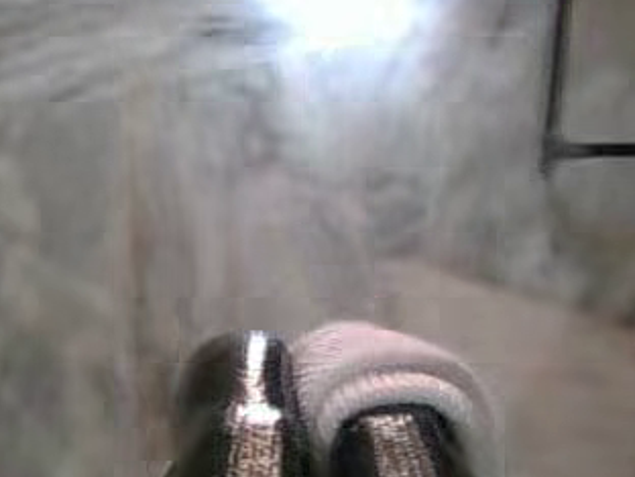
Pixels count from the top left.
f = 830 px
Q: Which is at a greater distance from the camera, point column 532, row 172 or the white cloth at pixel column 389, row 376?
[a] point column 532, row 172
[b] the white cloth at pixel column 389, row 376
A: [a] point column 532, row 172
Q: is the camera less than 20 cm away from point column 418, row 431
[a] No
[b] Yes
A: [b] Yes
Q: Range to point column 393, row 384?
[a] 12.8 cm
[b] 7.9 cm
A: [b] 7.9 cm
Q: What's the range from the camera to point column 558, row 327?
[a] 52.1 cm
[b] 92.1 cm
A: [b] 92.1 cm
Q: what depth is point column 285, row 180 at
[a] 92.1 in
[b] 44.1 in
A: [b] 44.1 in
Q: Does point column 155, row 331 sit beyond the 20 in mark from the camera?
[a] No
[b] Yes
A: [b] Yes
